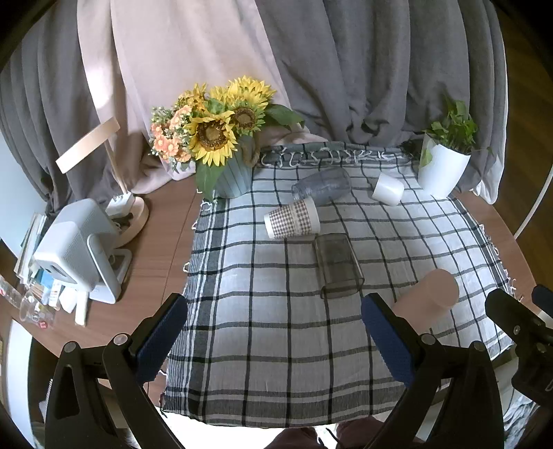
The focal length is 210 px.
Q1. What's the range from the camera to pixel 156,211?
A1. 53.0 centimeters

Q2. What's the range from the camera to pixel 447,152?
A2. 34.8 centimeters

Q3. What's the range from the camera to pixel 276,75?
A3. 45.2 centimeters

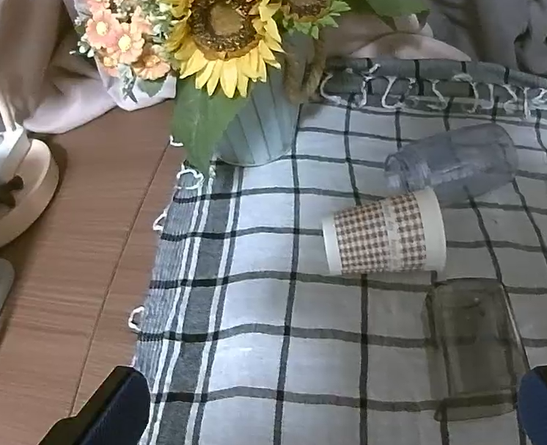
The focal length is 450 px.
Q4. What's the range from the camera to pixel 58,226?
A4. 47.7 centimeters

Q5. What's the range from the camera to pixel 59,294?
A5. 41.1 centimeters

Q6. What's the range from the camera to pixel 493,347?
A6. 31.9 centimeters

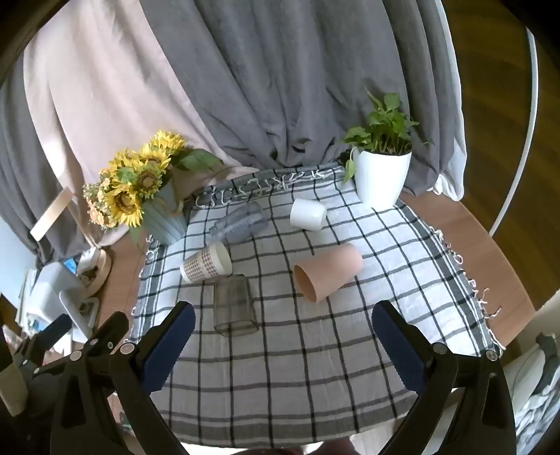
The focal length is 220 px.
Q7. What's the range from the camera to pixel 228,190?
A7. 60.2 centimeters

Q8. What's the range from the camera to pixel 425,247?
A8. 39.0 centimeters

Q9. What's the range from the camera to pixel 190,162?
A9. 46.2 centimeters

